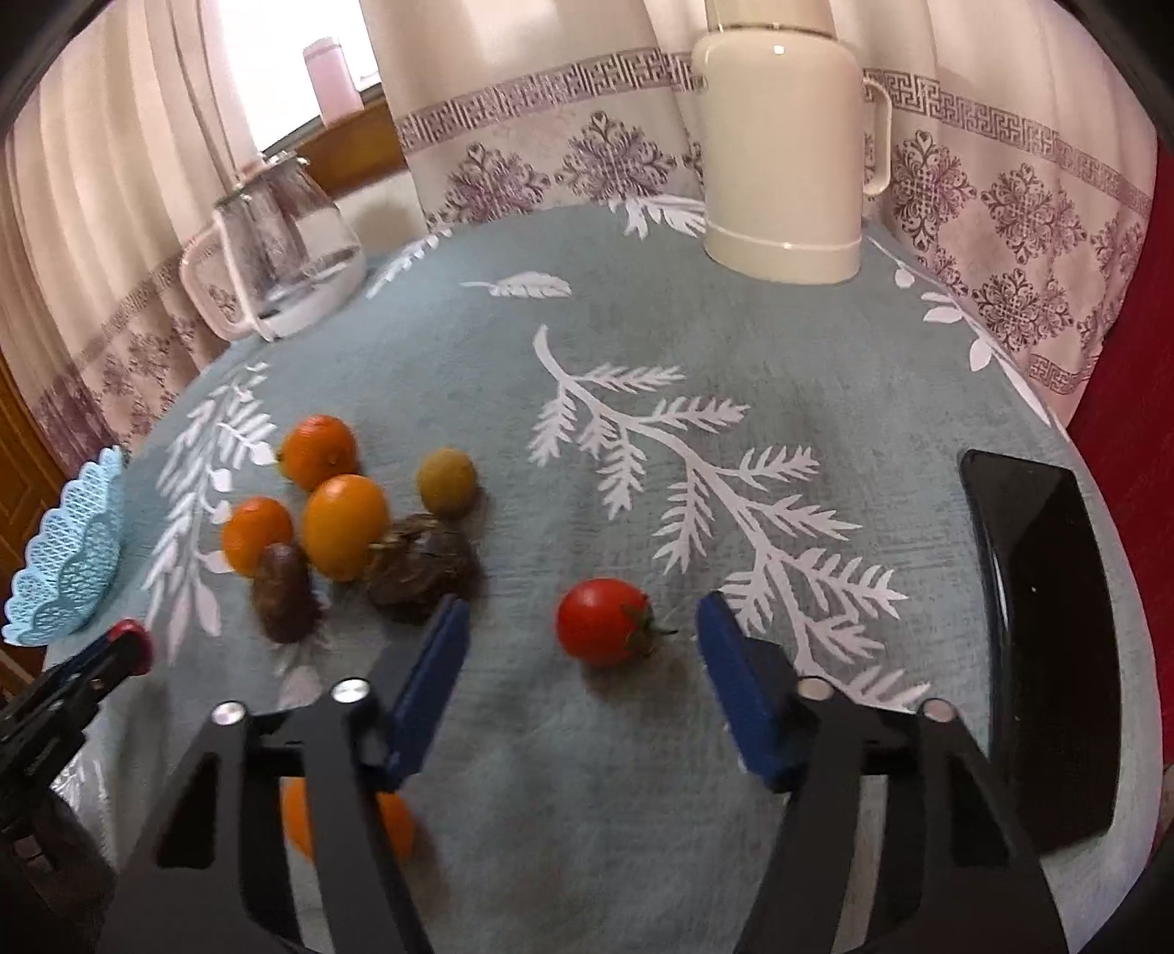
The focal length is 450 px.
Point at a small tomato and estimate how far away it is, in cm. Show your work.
Location: (602, 622)
Opposite edges: (554, 628), (652, 620)
Apparent size = √((652 - 554)² + (628 - 620)²) = 98 px
Real size ≈ 2.8 cm
Distance from the camera = focal length × real size / apparent size = 450 × 2.8 / 98 = 12.9 cm
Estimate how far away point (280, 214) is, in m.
0.330
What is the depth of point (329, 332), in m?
0.352
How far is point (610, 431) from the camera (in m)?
0.192
